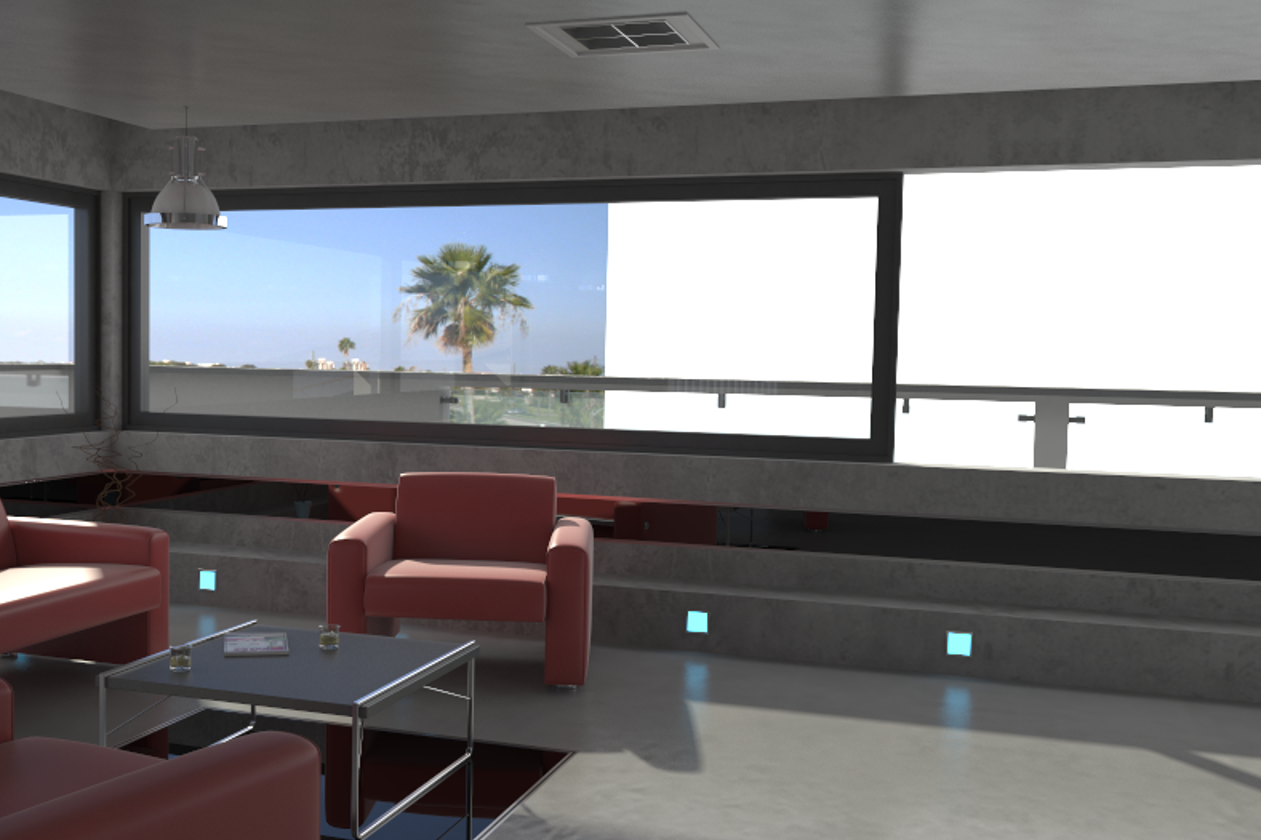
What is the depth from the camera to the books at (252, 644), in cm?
521.8
